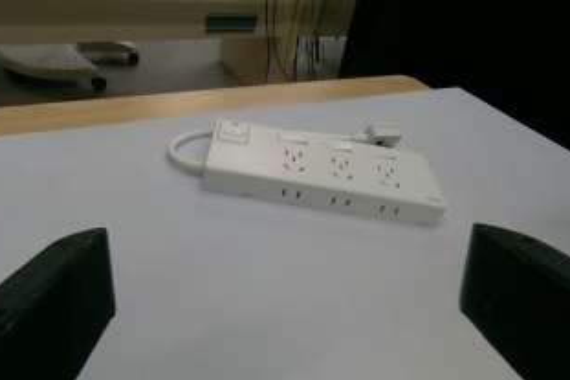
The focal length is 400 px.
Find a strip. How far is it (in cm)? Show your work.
Pixel: (325, 169)
Edge pixels: (172, 141), (433, 178)
Apparent span = √((433 − 172)² + (178 − 141)²) = 264 px
Physical span ≈ 25.1 cm
Depth = focal length × physical span ÷ apparent span = 400 × 25.1 ÷ 264 = 38.0 cm
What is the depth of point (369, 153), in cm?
38.6
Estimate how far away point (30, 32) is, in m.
1.265
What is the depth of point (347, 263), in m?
0.306
